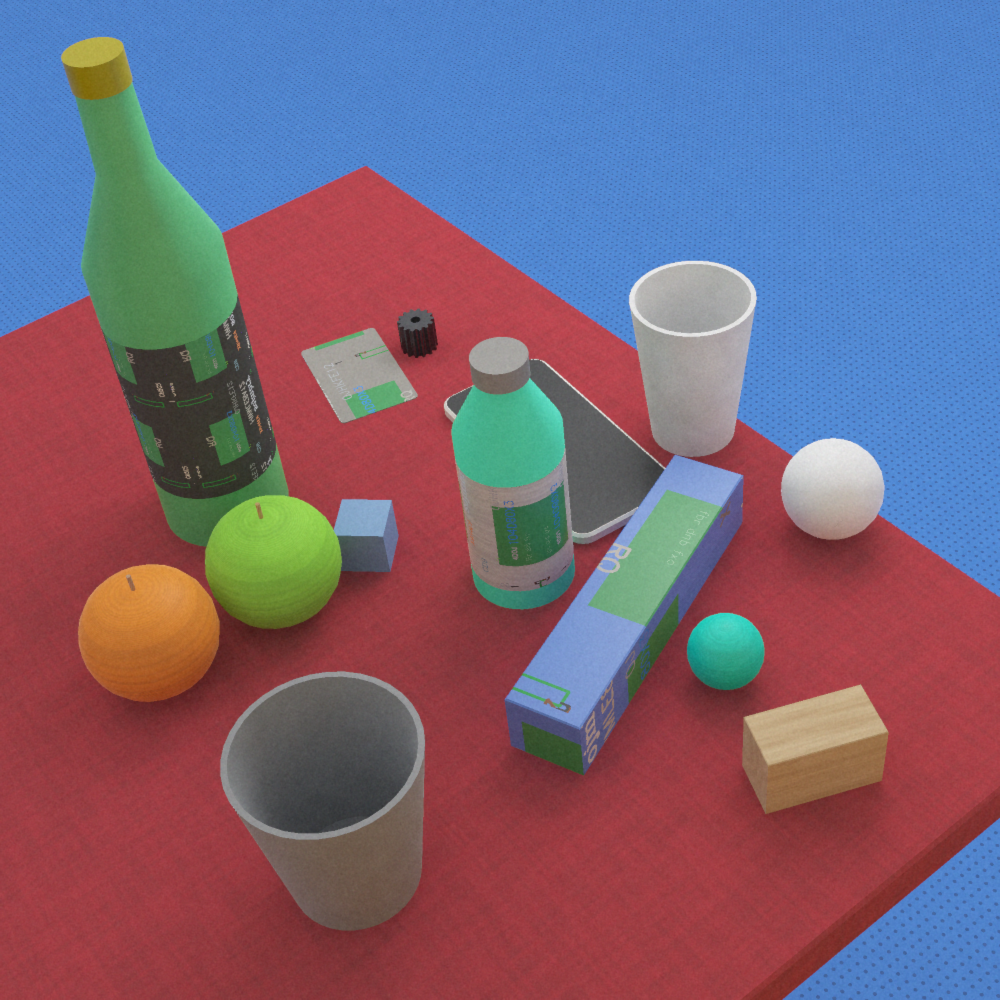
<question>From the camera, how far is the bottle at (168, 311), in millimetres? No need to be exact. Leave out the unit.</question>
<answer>788</answer>
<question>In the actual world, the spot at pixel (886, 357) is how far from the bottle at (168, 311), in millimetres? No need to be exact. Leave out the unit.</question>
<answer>1346</answer>
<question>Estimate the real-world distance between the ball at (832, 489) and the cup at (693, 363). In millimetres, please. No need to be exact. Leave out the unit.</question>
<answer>108</answer>
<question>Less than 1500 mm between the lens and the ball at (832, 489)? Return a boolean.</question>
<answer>true</answer>
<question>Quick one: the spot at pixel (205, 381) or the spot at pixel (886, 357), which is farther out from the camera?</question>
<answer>spot at pixel (886, 357)</answer>
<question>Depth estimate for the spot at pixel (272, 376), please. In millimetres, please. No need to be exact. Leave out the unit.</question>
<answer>1020</answer>
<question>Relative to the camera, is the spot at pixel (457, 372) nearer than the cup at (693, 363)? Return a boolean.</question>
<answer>false</answer>
